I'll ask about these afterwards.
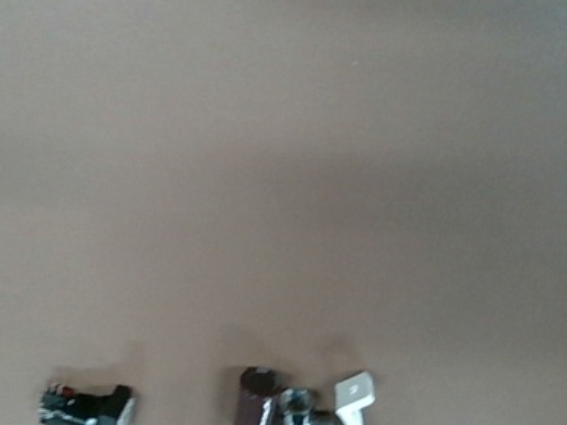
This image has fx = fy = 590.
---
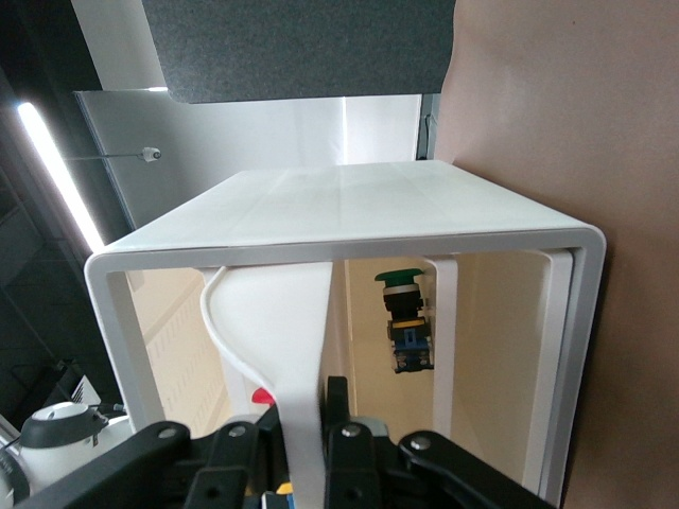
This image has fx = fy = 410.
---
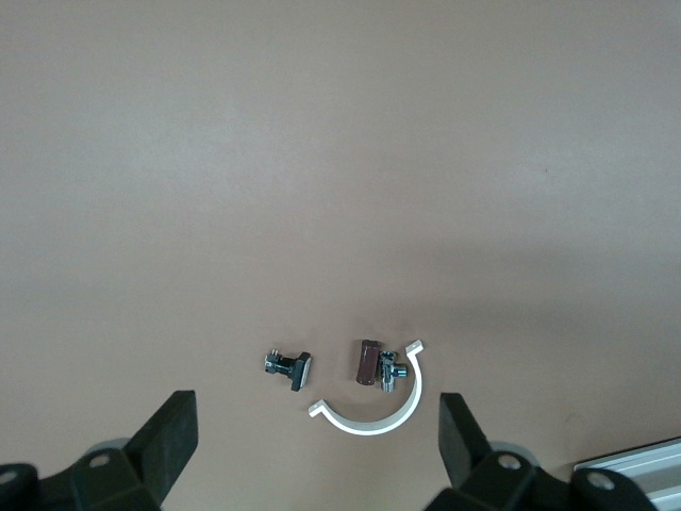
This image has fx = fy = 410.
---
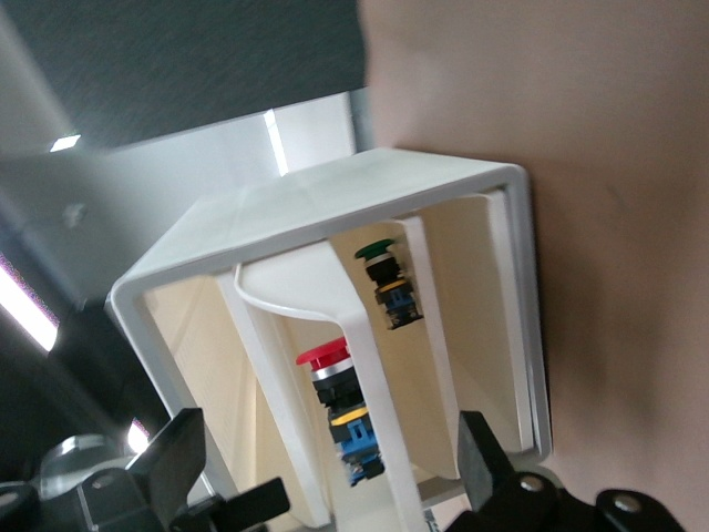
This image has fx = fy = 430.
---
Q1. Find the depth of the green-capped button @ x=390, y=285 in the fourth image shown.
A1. 0.374m

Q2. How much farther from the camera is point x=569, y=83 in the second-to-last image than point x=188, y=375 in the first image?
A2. 0.161m

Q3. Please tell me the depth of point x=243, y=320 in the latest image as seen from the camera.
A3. 0.297m

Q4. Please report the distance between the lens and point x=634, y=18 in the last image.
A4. 0.193m

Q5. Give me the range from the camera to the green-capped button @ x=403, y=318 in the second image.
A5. 0.313m

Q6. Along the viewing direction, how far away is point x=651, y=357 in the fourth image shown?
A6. 0.240m

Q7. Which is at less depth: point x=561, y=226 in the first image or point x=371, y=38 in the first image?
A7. point x=371, y=38 in the first image

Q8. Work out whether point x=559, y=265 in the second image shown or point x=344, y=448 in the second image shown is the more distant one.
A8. point x=559, y=265 in the second image shown

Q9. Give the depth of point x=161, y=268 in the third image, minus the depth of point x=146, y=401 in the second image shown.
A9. 0.340m

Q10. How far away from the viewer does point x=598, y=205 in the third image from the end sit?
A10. 0.240m

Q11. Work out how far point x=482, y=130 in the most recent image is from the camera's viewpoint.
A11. 0.359m

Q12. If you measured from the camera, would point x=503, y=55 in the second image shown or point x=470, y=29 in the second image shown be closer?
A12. point x=503, y=55 in the second image shown

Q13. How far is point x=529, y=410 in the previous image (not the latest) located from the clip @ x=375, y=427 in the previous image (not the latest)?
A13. 0.243m

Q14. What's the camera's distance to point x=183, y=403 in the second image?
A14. 0.320m

